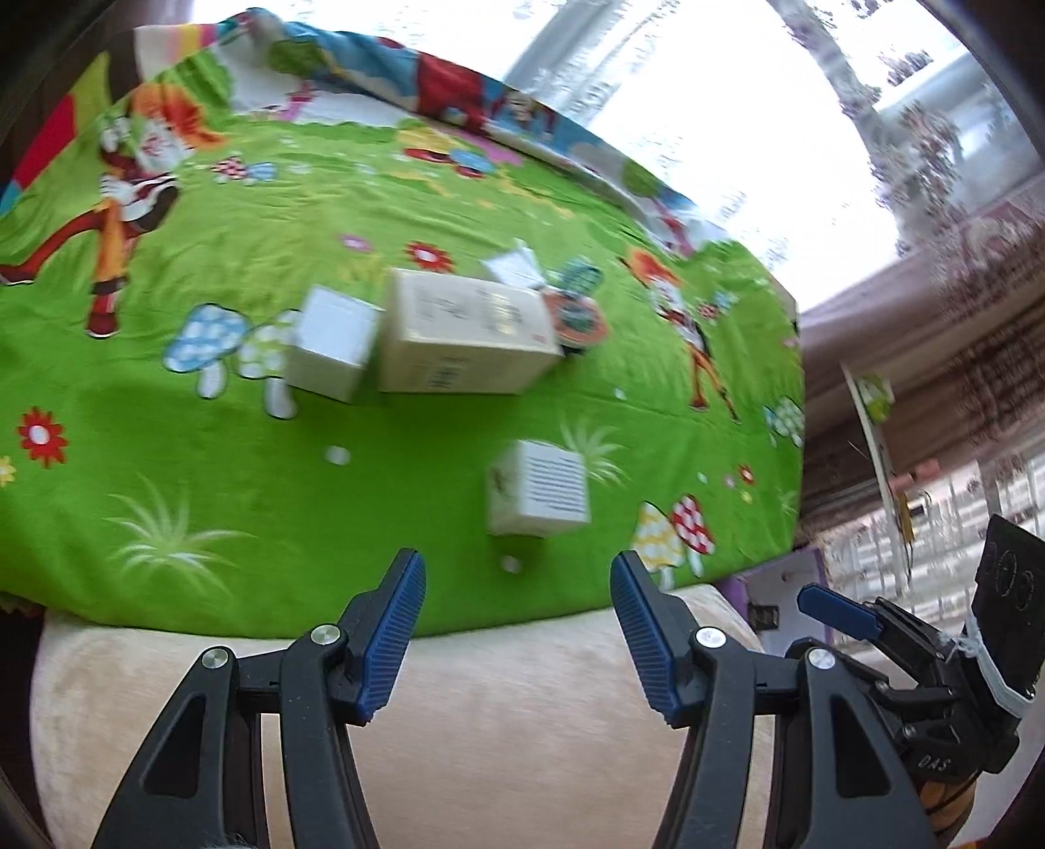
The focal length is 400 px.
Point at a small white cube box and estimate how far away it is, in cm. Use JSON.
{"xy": [537, 488], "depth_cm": 20.4}
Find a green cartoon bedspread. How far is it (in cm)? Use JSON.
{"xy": [196, 458], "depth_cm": 15.2}
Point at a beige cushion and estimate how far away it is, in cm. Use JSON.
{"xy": [523, 738], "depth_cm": 12.4}
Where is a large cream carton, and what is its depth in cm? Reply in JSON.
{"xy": [461, 334], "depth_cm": 20.0}
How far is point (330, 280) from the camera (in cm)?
22.6
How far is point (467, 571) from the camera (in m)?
0.211
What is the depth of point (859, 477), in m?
1.211
